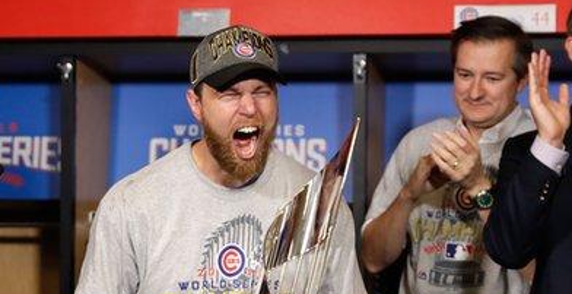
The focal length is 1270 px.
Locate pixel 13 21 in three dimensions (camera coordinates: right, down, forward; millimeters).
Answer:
(-779, -359, 3617)

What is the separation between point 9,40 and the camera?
3381 millimetres

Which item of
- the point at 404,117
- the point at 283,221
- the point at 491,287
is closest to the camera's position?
the point at 283,221

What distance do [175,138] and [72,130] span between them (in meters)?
0.55

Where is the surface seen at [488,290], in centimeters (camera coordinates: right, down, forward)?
(46, 33, 293)

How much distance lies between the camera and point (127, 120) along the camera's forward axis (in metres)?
3.82

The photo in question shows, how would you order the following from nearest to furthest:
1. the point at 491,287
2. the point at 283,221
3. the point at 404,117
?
the point at 283,221 → the point at 491,287 → the point at 404,117

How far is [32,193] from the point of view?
3.89 meters

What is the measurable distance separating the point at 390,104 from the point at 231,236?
142cm

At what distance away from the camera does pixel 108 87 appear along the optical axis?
3.75 metres

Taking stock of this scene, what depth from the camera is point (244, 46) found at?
7.81ft

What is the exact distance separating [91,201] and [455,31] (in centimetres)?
112

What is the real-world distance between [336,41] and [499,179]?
85 cm

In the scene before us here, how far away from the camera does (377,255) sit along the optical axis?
10.0 ft

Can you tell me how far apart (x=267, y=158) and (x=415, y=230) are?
668mm

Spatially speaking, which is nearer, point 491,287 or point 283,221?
point 283,221

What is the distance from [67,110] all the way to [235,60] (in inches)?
42.4

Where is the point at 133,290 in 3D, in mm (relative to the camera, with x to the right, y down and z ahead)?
(-292, 274, 2421)

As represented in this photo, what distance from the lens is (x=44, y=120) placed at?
3895 millimetres

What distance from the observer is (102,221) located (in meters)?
2.42

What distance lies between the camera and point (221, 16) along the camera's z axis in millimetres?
3489

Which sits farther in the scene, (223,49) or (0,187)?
(0,187)
